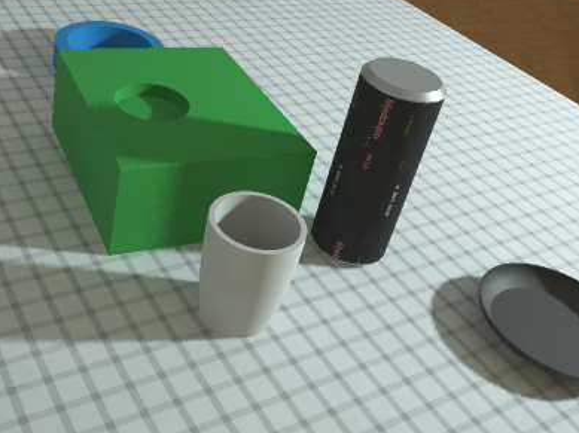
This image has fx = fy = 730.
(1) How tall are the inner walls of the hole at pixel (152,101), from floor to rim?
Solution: roughly 1.0 cm
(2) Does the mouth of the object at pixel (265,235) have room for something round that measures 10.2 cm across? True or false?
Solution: false
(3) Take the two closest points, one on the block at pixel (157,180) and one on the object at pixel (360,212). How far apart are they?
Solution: roughly 1.1 cm
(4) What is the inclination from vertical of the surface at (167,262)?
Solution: roughly 90°
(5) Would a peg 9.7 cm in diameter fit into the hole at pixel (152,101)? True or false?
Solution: false
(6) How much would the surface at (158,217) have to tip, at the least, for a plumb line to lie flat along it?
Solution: roughly 0°
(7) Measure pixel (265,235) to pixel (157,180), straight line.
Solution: roughly 7.2 cm
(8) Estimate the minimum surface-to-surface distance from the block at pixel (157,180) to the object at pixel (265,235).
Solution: roughly 3.6 cm
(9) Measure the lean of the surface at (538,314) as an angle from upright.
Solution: roughly 90°
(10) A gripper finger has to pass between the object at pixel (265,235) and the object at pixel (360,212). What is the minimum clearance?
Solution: roughly 6.0 cm
